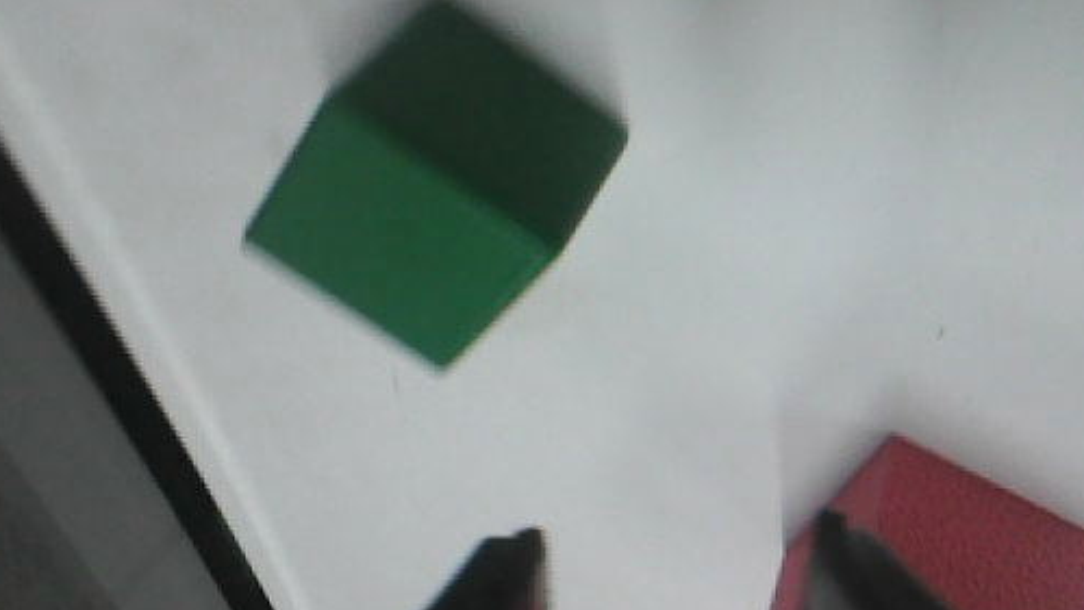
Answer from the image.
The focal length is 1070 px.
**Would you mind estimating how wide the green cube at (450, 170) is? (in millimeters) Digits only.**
46

